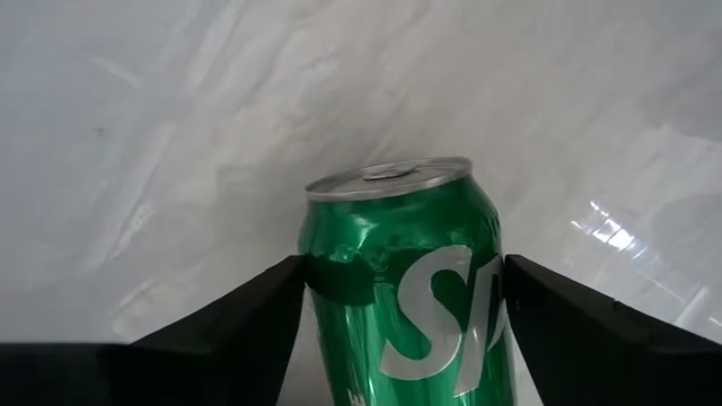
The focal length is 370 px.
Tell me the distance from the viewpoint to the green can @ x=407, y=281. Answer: 86 mm.
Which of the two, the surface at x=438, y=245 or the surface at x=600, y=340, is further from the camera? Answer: The surface at x=438, y=245.
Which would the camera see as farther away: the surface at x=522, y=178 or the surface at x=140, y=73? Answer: The surface at x=522, y=178.
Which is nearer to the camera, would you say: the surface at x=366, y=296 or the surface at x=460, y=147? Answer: The surface at x=366, y=296.
